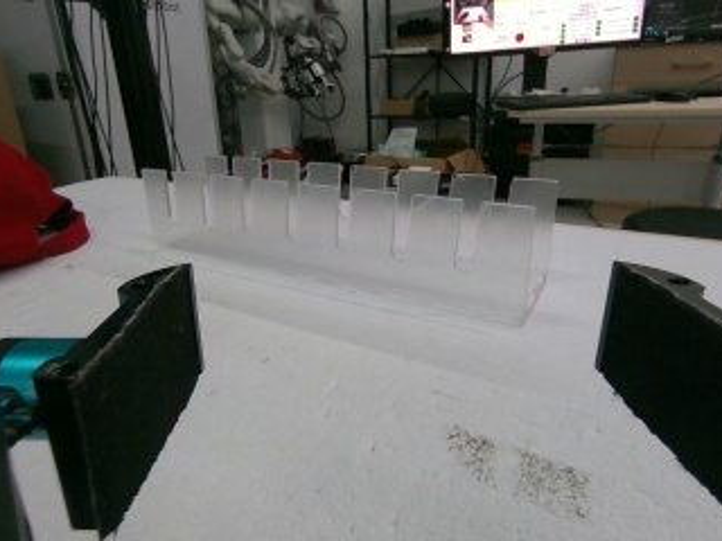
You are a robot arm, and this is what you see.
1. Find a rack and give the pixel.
[355, 231]
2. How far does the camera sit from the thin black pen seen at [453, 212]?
no thin black pen in this image
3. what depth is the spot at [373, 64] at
approx. 3.37 metres
